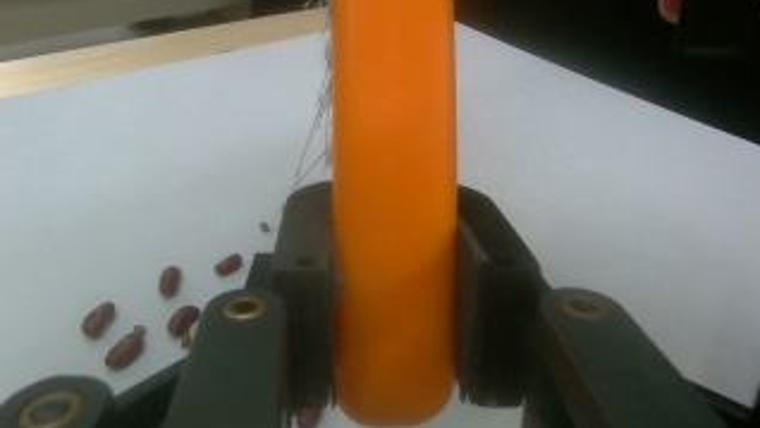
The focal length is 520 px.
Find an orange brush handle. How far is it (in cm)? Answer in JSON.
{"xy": [395, 173], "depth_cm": 8.6}
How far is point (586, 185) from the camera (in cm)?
34.4
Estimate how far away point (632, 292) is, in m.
0.27
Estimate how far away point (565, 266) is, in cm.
27.5
